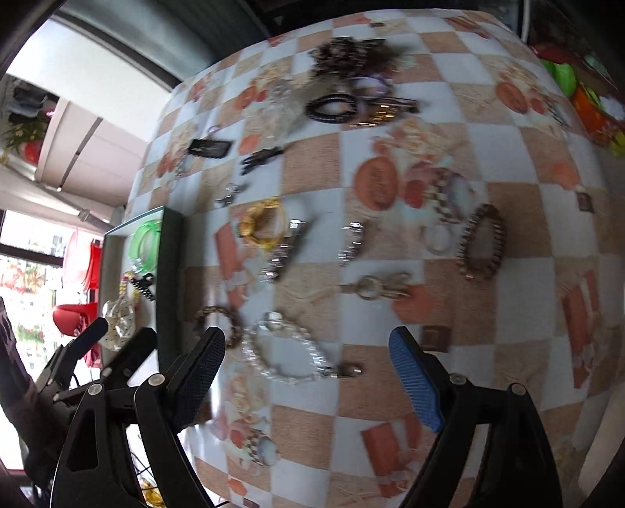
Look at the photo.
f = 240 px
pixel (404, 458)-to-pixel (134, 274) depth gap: 15.9cm
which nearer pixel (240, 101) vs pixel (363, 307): Pixel (363, 307)
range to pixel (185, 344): 25.1cm
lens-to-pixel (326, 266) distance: 19.7cm
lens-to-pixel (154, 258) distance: 27.6cm
